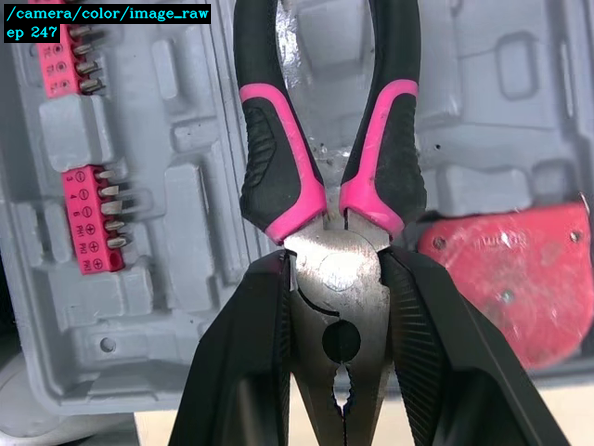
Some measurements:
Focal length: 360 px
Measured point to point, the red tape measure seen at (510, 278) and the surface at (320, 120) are 10 centimetres apart.
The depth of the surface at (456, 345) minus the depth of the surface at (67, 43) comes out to -10 centimetres.
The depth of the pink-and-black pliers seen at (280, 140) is 9 centimetres.
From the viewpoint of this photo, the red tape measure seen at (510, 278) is 13 centimetres away.
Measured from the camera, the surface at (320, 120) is 16 centimetres away.
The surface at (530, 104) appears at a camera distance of 15 centimetres.
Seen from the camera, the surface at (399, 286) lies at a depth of 8 centimetres.
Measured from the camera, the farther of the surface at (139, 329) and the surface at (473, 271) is the surface at (139, 329).
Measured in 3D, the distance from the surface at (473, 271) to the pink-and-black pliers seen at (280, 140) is 9 centimetres.
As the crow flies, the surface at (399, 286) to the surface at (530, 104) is 12 centimetres.
